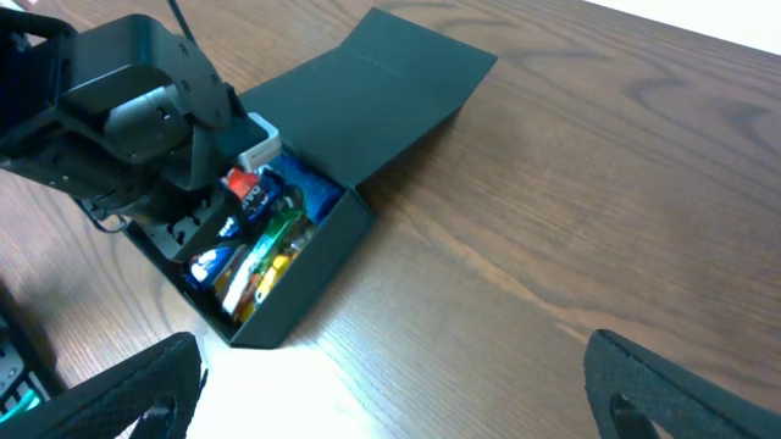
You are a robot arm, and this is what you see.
<question>Exercise: find the lateral displacement from the fingertips to the lid. Give it in inches. Digits only. Use signs: + is right.</question>
<answer>-1.7</answer>
<question>10 inches forward along the gripper axis — would that still leave it short of the lid? (yes/no)</question>
<answer>yes</answer>
